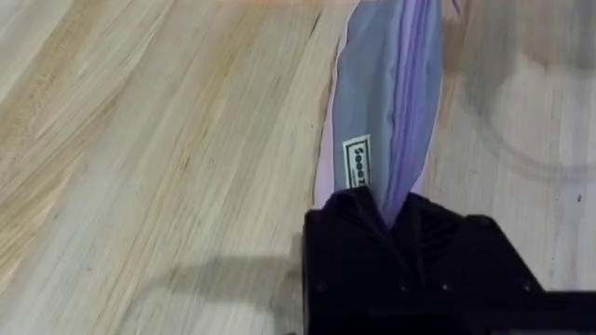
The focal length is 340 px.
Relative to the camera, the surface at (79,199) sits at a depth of 0.26 m.
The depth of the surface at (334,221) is 0.16 m.
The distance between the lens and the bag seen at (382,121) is 0.18 m.
